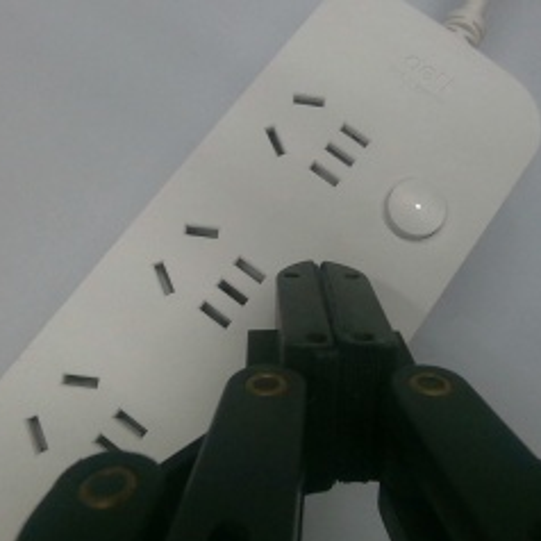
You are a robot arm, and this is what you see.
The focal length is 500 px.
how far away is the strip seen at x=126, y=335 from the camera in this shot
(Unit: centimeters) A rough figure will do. 11 centimeters
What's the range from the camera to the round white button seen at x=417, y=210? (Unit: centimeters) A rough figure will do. 12 centimeters
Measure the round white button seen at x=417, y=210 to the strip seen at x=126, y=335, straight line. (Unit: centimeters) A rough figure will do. 7 centimeters
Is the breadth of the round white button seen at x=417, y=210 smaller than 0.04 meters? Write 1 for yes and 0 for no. 1
